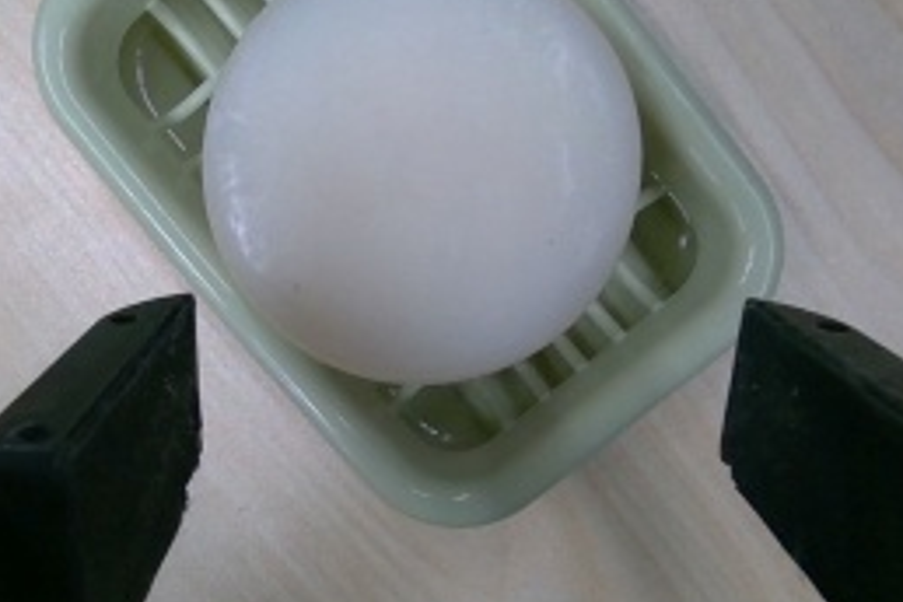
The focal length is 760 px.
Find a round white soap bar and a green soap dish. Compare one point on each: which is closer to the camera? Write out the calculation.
Round white soap bar: at (421, 138), depth: about 10.4 cm
Green soap dish: at (113, 1), depth: about 12.9 cm
Compare the depths: 10.4 < 12.9
Answer: round white soap bar
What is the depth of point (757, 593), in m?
0.17
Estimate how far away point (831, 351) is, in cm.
7.9
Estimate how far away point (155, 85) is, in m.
0.15
